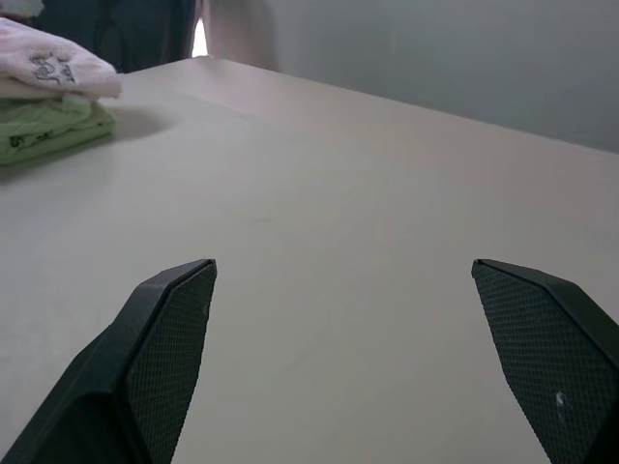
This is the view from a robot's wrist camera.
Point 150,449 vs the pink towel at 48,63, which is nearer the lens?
point 150,449
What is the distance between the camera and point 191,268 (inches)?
approx. 3.6 in
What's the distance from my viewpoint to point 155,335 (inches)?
approx. 2.6 in
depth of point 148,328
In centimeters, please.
approx. 6.5 cm
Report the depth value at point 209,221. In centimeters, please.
approx. 33.2 cm
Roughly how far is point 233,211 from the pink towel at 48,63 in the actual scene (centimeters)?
approx. 31.4 cm
